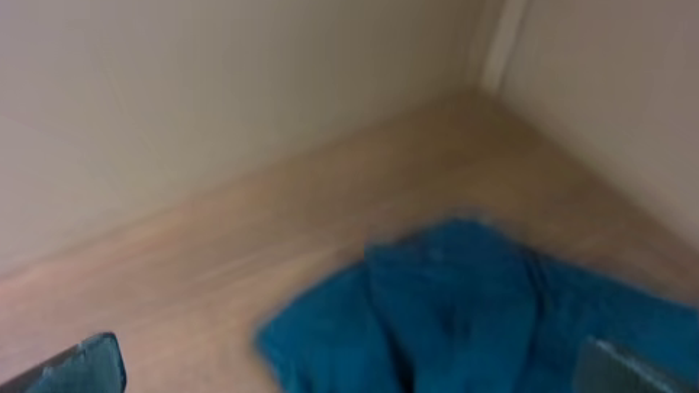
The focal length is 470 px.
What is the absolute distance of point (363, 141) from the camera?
1.881 ft

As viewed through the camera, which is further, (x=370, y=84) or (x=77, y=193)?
(x=370, y=84)

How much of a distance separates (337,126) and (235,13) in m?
0.200

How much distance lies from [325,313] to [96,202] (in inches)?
10.07

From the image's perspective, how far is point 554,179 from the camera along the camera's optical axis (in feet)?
1.727

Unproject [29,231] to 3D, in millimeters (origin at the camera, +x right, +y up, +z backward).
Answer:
(-304, -33, -451)

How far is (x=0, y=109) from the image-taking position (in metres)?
0.360

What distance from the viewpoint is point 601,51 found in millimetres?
497

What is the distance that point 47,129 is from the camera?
15.33 inches

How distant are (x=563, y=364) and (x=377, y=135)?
0.321 m

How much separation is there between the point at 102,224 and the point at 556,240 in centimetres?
46.6

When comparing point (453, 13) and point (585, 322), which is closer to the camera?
point (585, 322)

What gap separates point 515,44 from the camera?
1.944 ft

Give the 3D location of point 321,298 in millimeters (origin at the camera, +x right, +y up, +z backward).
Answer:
(-24, -88, -413)

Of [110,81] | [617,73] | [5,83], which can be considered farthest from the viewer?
[617,73]

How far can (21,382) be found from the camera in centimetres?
7.1

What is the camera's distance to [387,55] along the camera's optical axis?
20.71 inches

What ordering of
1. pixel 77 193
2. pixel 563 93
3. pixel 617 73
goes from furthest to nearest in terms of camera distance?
pixel 563 93 → pixel 617 73 → pixel 77 193

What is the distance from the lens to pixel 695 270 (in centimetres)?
44.8

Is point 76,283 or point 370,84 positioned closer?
point 76,283

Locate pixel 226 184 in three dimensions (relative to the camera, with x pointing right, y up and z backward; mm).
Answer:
(-137, 13, -532)

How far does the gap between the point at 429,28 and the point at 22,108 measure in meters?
0.402

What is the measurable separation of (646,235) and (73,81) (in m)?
0.549
